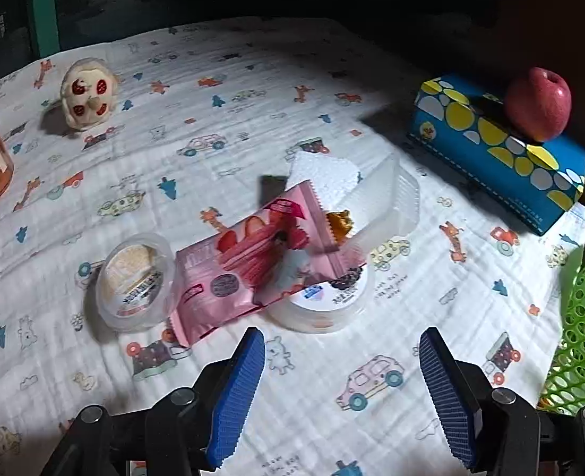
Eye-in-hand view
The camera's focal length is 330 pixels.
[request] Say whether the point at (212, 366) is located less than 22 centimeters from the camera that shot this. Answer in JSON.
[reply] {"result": true}
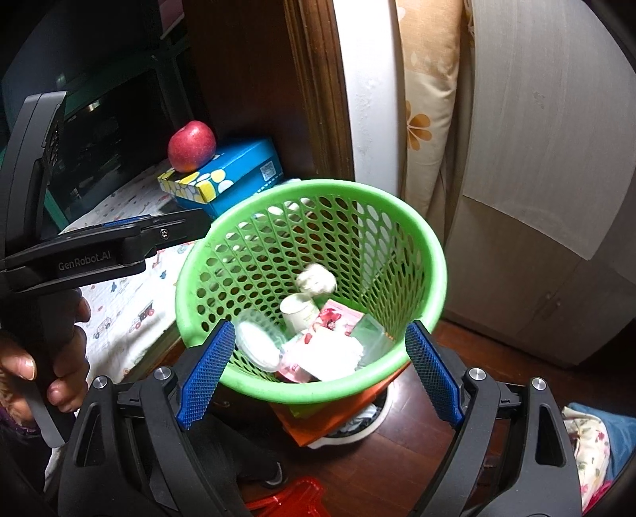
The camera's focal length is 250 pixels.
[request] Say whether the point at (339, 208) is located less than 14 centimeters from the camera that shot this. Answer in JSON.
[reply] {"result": false}
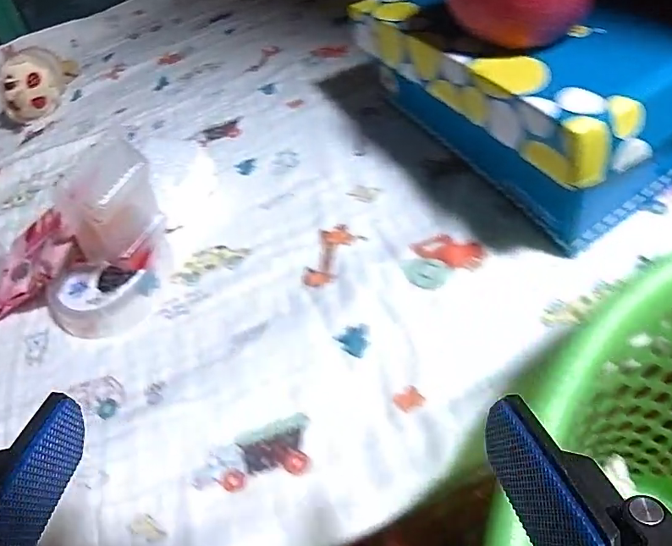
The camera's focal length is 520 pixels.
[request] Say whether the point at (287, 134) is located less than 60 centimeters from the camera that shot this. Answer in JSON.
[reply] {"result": true}
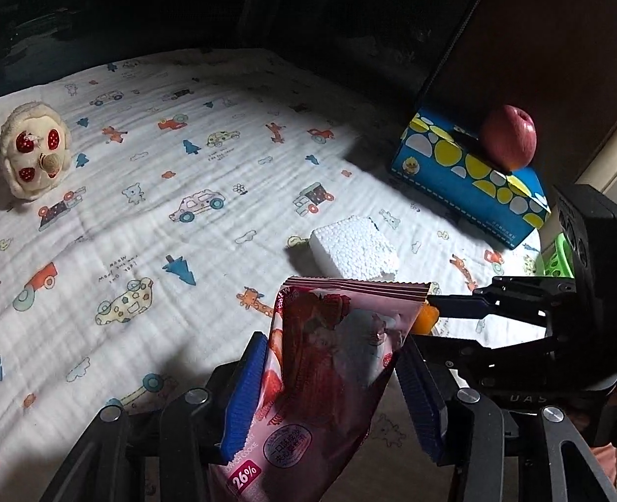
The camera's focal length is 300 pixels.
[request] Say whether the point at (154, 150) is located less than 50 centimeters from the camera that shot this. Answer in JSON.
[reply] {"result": true}
